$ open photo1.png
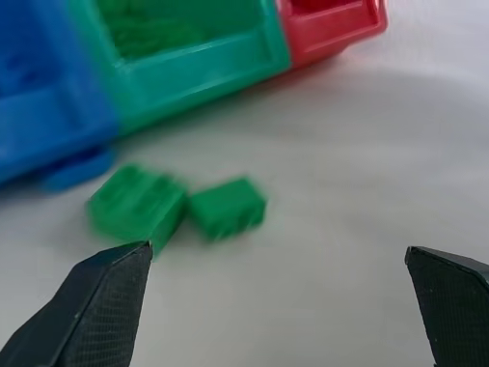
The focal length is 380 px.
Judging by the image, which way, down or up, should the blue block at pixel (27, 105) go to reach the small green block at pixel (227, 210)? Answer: Down.
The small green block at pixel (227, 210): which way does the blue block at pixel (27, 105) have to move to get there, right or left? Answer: Right.
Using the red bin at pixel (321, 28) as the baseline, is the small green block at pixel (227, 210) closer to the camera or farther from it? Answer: Closer.
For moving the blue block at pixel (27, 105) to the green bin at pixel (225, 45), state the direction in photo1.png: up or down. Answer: Up.
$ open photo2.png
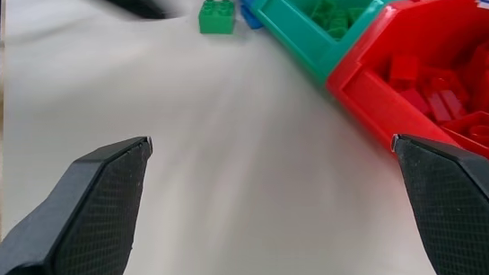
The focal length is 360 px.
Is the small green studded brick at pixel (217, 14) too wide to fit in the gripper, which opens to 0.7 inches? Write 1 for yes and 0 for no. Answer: 1
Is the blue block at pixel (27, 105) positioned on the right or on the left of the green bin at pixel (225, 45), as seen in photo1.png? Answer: Left.
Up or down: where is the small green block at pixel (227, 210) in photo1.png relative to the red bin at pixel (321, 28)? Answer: Down.
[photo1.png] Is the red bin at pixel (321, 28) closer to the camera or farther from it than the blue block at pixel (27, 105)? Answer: Farther.
